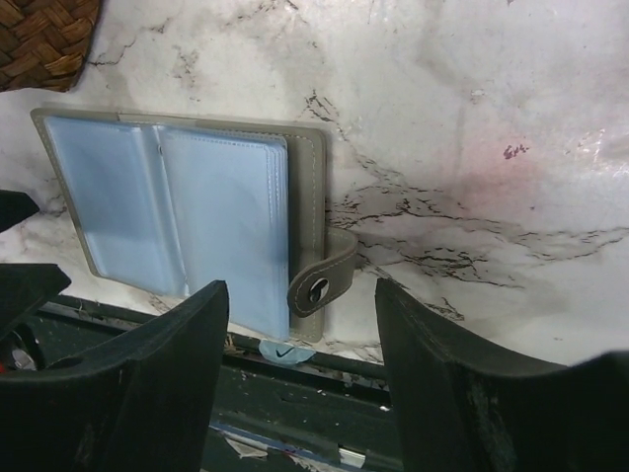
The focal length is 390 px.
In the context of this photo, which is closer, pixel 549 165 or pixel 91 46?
pixel 549 165

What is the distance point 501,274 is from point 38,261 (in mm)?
300

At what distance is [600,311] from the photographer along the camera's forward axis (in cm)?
13.8

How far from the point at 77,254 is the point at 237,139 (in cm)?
16.7

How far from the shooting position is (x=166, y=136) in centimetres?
17.6

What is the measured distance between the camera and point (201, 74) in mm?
159

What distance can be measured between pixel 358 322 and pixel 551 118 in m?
0.115

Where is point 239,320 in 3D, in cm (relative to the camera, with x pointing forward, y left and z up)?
(19.4, 3.8, -4.2)

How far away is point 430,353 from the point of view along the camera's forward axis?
0.078 metres

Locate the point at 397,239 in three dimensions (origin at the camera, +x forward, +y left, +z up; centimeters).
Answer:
(15.7, -3.4, -0.1)

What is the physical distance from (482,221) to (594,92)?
0.168 ft

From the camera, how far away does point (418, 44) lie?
12.4 centimetres

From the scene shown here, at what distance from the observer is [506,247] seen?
0.464 feet

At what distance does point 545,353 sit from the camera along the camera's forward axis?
153mm

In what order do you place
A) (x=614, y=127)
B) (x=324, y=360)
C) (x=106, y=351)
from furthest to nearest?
(x=324, y=360) > (x=614, y=127) > (x=106, y=351)

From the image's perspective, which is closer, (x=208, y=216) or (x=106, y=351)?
(x=106, y=351)

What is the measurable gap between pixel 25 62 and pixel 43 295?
0.321ft

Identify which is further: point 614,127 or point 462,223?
point 462,223

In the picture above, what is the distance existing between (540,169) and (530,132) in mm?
13

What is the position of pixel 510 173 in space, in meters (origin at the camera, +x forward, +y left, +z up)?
(0.130, -0.066, 0.021)

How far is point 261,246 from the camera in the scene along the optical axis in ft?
0.553

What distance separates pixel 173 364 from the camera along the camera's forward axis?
86 mm

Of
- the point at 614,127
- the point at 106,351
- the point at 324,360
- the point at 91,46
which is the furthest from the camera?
the point at 324,360
